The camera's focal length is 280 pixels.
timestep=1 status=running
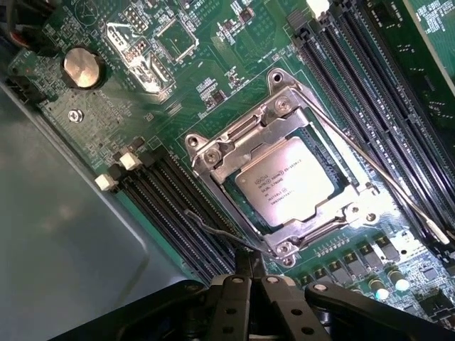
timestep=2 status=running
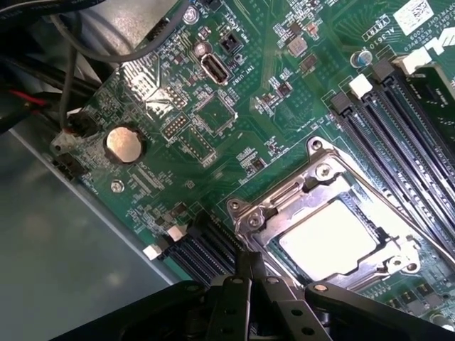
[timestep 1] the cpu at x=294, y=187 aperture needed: 4.2 cm
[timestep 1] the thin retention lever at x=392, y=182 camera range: 14.8 cm
